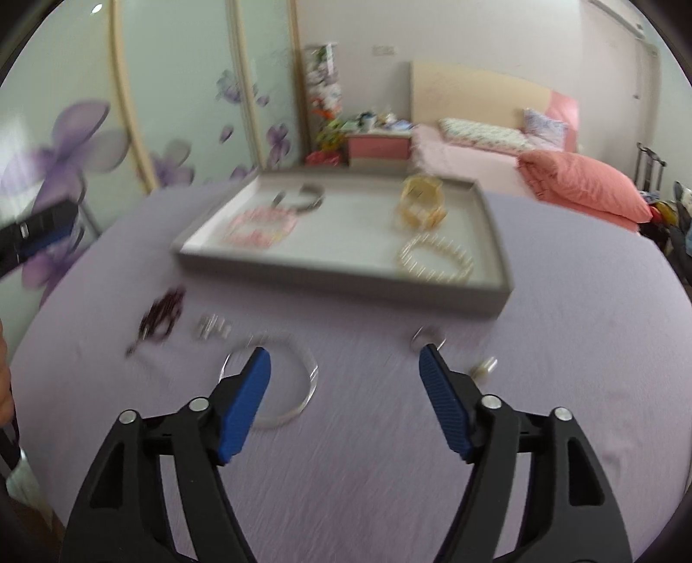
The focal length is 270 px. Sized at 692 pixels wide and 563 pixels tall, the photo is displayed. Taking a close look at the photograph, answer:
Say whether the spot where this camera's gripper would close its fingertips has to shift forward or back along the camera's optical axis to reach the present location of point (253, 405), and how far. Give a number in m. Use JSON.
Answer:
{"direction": "back", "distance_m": 0.040}

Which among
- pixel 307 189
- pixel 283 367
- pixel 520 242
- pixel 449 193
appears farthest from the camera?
pixel 307 189

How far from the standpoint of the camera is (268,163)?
153.7 centimetres

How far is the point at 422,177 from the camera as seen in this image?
301 millimetres

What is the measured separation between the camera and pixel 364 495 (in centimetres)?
11.4

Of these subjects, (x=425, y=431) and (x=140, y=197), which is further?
(x=140, y=197)

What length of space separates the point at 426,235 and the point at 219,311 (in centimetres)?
22.1

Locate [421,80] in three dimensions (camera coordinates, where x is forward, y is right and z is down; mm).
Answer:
(1527, 572, -1502)

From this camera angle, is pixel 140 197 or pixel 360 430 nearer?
pixel 360 430

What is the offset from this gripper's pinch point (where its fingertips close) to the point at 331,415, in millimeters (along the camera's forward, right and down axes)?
(23, -10, 47)

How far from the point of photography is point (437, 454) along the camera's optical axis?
127mm

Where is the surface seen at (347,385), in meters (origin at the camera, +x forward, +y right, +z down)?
(0.167, 0.001, 0.068)

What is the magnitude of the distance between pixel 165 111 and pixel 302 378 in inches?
43.62

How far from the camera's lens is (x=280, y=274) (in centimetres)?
21.3

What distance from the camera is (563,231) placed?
0.282m

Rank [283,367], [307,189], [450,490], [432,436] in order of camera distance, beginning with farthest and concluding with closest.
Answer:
[307,189], [283,367], [432,436], [450,490]

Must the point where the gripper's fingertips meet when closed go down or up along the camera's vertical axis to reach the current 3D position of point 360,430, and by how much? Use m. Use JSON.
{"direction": "down", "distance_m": 0.054}

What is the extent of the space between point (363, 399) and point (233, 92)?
1.513 metres

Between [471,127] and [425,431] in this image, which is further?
[471,127]

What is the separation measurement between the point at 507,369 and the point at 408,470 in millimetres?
101

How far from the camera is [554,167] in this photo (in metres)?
0.810

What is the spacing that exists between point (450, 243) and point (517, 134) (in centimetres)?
194.2

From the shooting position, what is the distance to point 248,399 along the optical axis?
8.6 centimetres

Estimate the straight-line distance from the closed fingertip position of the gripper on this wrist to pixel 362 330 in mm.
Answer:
69

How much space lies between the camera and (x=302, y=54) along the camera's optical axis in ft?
4.985

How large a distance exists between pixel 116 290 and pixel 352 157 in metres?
1.861

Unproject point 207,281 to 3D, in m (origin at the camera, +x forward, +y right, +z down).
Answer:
(0.247, -0.140, 0.000)
